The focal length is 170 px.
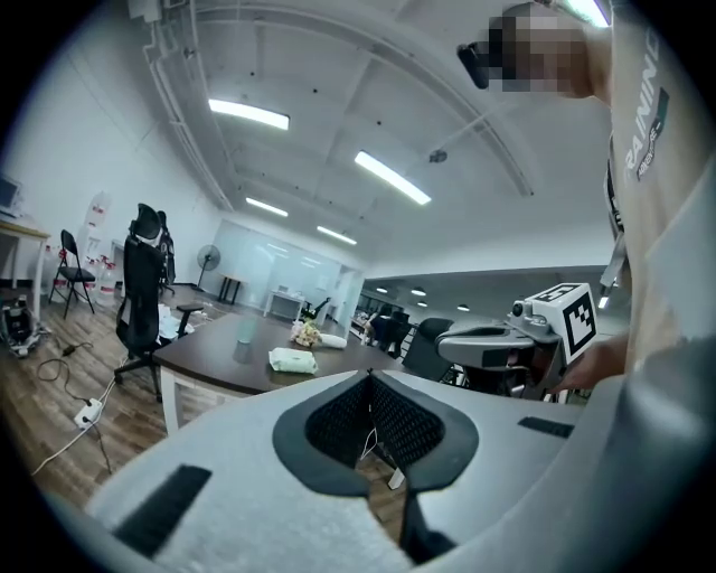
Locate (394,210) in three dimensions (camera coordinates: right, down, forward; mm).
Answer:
(800, -2027, 4280)

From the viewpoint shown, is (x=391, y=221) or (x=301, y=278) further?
(x=301, y=278)

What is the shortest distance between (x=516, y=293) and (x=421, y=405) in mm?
5009

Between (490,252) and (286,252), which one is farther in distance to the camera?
(286,252)

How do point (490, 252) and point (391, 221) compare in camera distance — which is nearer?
point (490, 252)

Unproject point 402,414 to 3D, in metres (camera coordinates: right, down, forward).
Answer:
(0.018, 0.063, 0.070)

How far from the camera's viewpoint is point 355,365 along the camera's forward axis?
34.69 inches

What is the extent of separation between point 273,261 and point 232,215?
217.6 cm

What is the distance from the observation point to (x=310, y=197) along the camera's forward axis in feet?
15.215

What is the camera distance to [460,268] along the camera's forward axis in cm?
289.6

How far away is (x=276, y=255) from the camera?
516.8cm

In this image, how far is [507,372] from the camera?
14.0cm

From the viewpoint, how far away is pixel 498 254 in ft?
7.406

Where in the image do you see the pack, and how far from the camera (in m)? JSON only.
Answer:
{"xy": [292, 360], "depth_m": 0.583}

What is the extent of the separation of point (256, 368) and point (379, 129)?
3.273 metres

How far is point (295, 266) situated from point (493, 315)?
6.036 m

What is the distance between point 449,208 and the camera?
132.12 inches

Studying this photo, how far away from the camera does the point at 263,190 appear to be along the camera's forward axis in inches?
174.71
